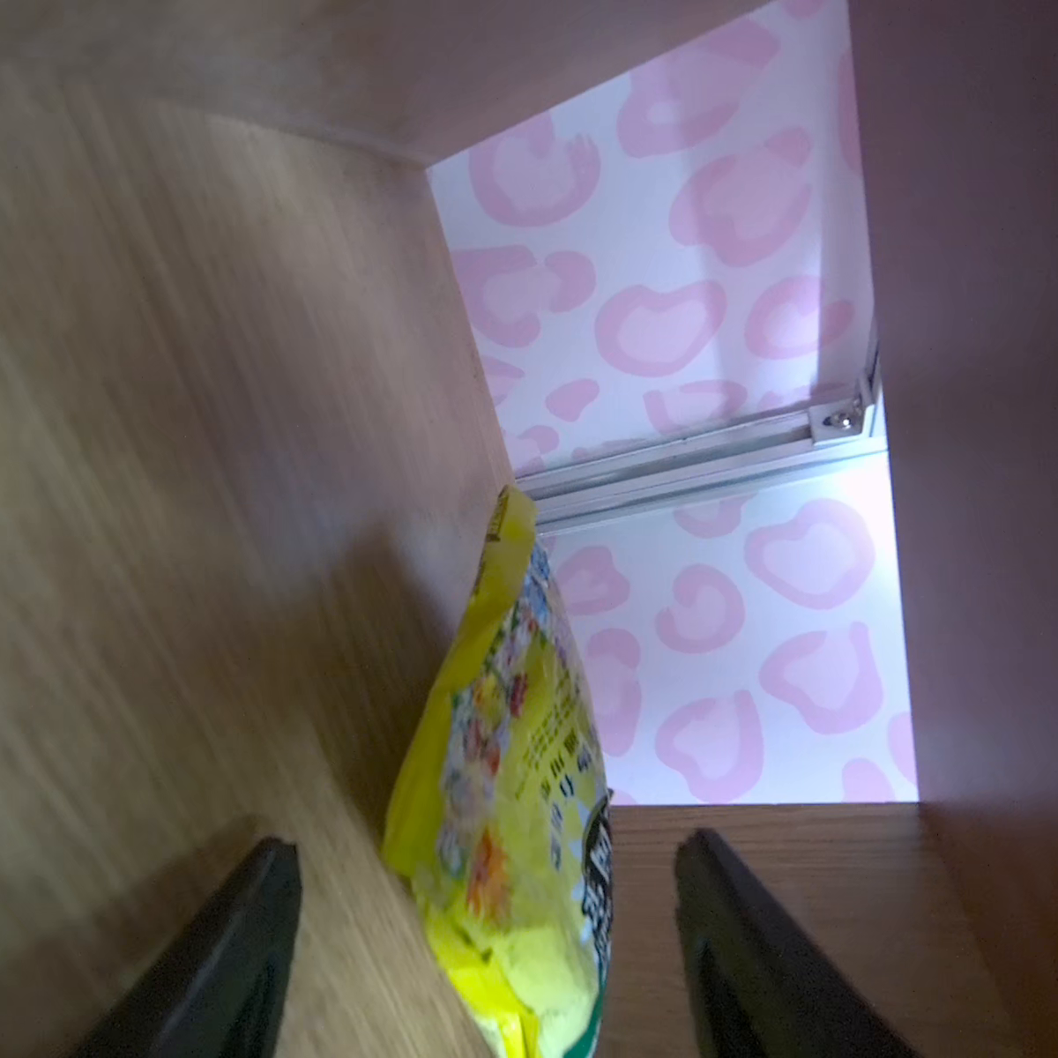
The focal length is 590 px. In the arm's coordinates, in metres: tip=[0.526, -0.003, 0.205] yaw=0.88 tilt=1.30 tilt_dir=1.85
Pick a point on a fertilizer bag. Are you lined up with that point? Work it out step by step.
Fertilizer bag: pixel (510, 805)
Where the gripper would land, going straight down: (377, 866)
Offset right in the picture: about 0.033 m
Offset up in the picture: about 0.010 m
Picture right, in the arm's axes = (cos(yaw), sin(yaw)) = (cos(0.88), sin(0.88)) = (0.637, 0.771)
Picture up, in the arm's axes = (-sin(yaw), cos(yaw)) = (-0.771, 0.637)
Move = offset right * picture right + offset up * picture up = 0.033 * (0.637, 0.771) + 0.010 * (-0.771, 0.637) = (0.013, 0.032) m
Goal = tip + move = (0.526, -0.003) + (0.013, 0.032) = (0.539, 0.029) m
Distance to move = sqrt(0.013^2 + 0.032^2) = 0.035 m
Lined up (within 0.02 m)? 0.035 >= 0.02, so no
